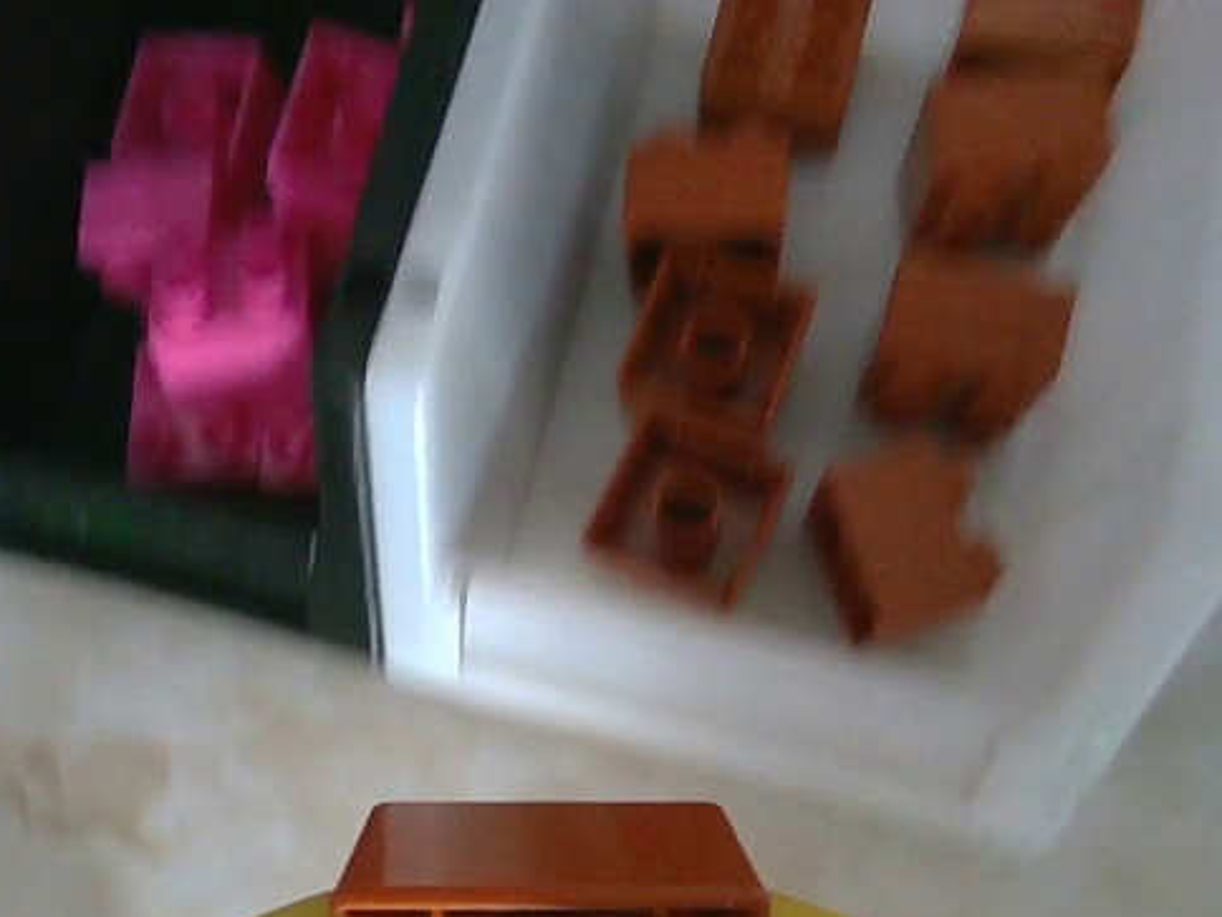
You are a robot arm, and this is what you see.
If the fingers spread to 0.052 m, is the orange lego @ <905, 564> narrow enough for them?
A) Yes
B) No
-> A)
Which lateral direction should the orange lego @ <905, 564> be displaced in so that it is horizontally centred in the frame, the camera remaining stationary?
A) left
B) right
-> A)
